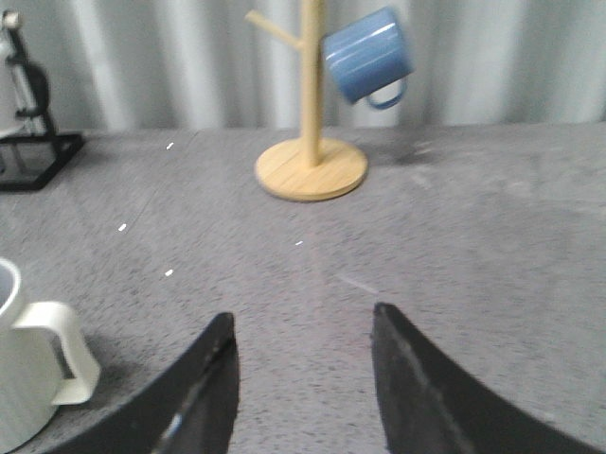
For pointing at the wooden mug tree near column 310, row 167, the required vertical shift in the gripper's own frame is down.
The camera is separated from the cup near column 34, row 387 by 0.278m.
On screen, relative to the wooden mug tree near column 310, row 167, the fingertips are lower.
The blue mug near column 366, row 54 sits 0.357m from the gripper's fingertips.
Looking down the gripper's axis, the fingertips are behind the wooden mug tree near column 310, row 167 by 0.415m.
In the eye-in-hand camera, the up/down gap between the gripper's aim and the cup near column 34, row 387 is 0.122m down.
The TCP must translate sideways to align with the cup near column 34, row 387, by 0.161m left.
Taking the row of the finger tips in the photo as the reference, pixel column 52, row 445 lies below it.
